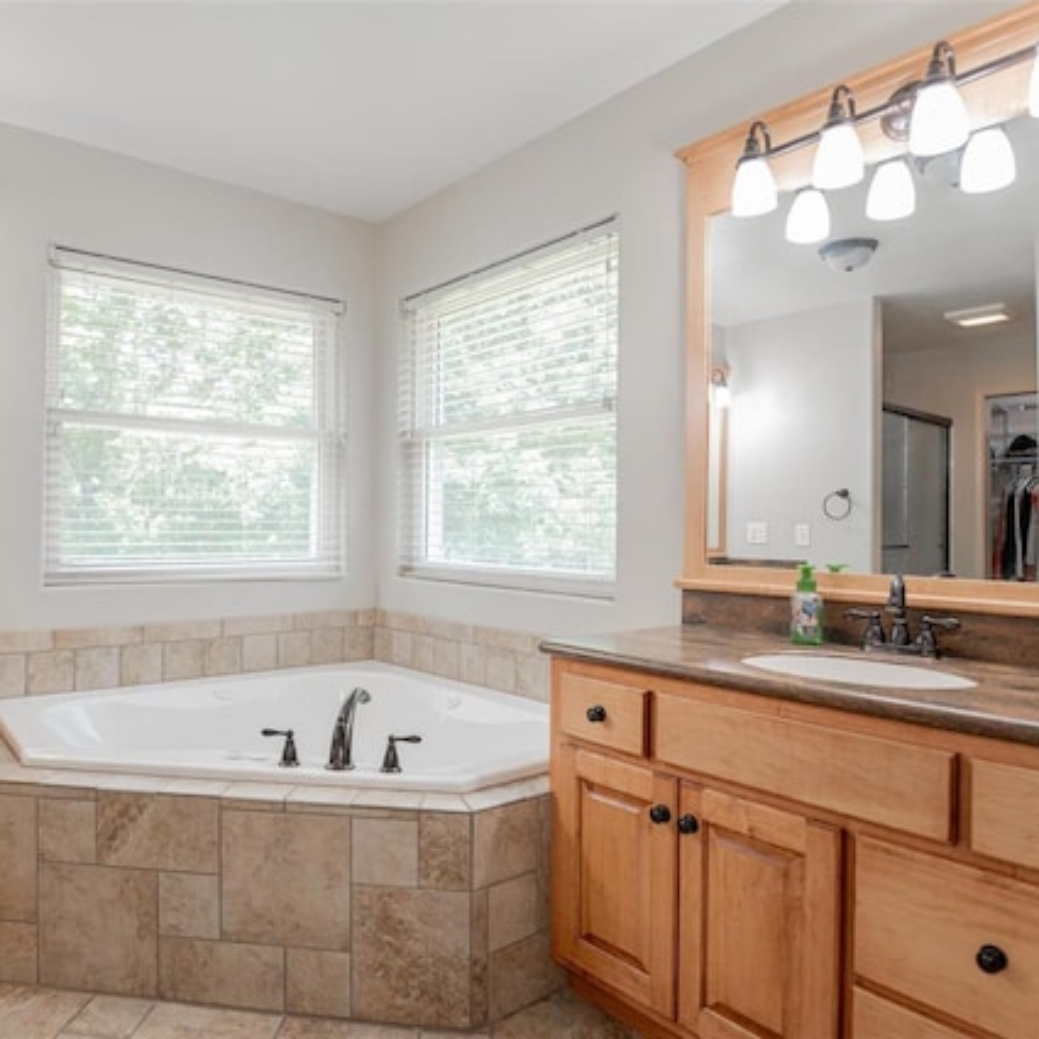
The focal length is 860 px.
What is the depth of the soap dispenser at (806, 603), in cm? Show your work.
Edge pixels: (807, 562), (806, 644)
True size ≈ 19.9 cm
Size in the image = sqrt((807 - 806)^2 + (644 - 562)^2) = 82 px
Distance = focal length * true size / size in the image = 860 * 19.9 / 82 = 208.7 cm
